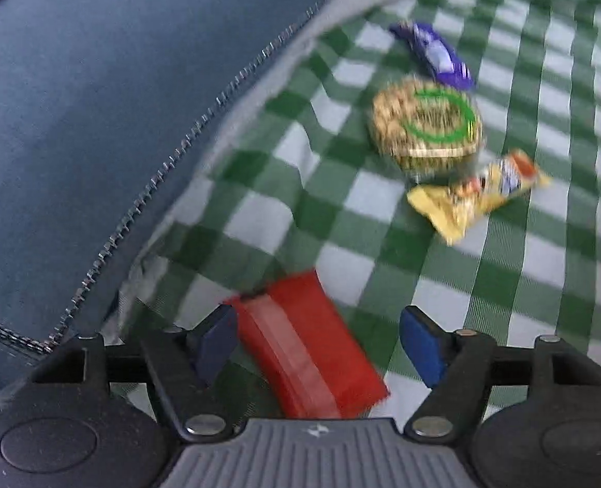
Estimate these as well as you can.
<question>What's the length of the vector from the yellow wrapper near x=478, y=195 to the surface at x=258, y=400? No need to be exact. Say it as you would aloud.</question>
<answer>six inches</answer>
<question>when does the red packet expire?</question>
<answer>i can't tell its expiry date from this photo.</answer>
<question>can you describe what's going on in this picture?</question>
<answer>a black gripper with blue pads is reaching toward a red packet on a green and white checkered cloth. farther back are a yellow wrapper, a round clear package with something tan inside and a green mark on it, and a purple wrapper. a blue-grey fabric item with a dark zipper-like edge lies along the left side.</answer>
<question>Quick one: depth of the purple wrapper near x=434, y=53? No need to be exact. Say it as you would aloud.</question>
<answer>ten inches</answer>
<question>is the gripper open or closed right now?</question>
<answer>it's open, with a wide gap between its two fingers.</answer>
